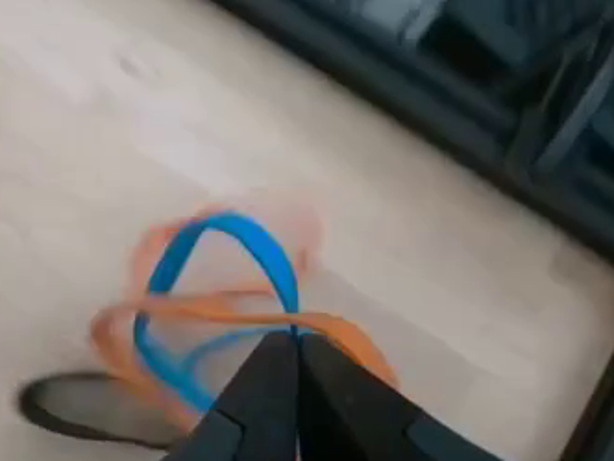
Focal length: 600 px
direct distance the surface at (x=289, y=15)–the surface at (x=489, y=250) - 11.7cm
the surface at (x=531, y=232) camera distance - 24.7cm
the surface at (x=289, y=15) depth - 22.5cm
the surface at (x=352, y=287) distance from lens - 22.8cm
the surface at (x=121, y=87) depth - 22.0cm
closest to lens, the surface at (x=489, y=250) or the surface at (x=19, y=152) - The surface at (x=19, y=152)
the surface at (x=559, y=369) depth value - 24.1cm
